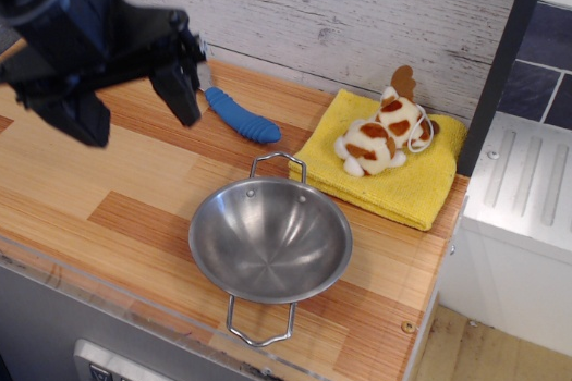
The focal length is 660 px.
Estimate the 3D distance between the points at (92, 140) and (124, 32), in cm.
7.6
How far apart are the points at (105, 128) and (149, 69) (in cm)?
6.4
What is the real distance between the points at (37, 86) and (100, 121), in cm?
4.8
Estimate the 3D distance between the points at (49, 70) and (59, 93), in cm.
2.1
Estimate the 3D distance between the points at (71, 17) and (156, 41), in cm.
3.9
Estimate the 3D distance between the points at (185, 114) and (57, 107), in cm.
6.3
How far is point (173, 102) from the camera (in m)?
0.324
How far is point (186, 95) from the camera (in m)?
0.319
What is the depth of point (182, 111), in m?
0.332
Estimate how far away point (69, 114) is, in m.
0.331
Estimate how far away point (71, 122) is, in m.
0.336
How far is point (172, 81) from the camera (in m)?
0.308
